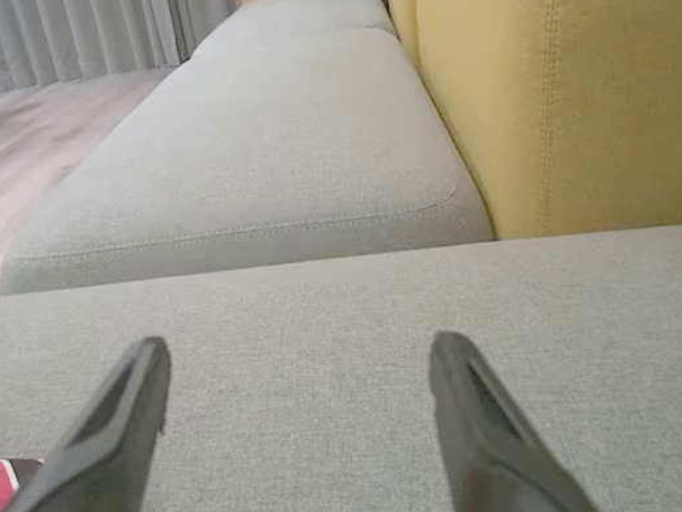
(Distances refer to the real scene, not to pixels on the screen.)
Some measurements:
From the spot at pixel (507,502) to the spot at pixel (631,207) it is 22.9 inches.
From where the picture was taken, the spot at pixel (148,39) is about 148.7 inches away.
The distance from the camera to the spot at pixel (241,308) is 17.5 inches.
Seen from the camera, the spot at pixel (661,81) lies at a depth of 21.8 inches.
Measured from the camera, the farther of the spot at pixel (255,26) and the spot at pixel (1,25) is the spot at pixel (1,25).
From the viewpoint of this photo, the spot at pixel (507,502) is 3.1 inches away.
